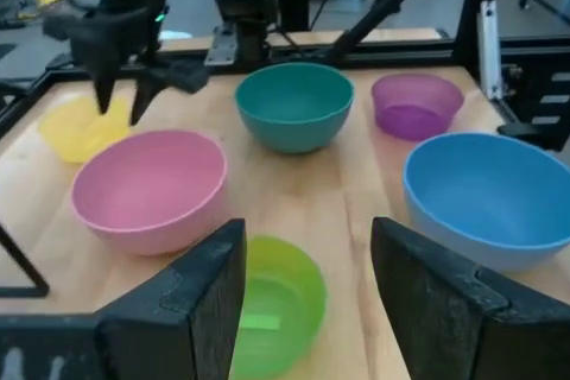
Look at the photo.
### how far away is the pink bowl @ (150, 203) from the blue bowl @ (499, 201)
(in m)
That's roughly 0.359 m.

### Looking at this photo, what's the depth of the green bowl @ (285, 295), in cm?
Depth: 33.4 cm.

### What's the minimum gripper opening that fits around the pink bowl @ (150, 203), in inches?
I'd estimate 5.6 in.

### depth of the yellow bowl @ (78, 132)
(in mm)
The depth is 554 mm.

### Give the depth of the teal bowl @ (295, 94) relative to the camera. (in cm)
Looks like 53.3 cm.

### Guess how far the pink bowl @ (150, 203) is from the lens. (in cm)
Its depth is about 41.4 cm.

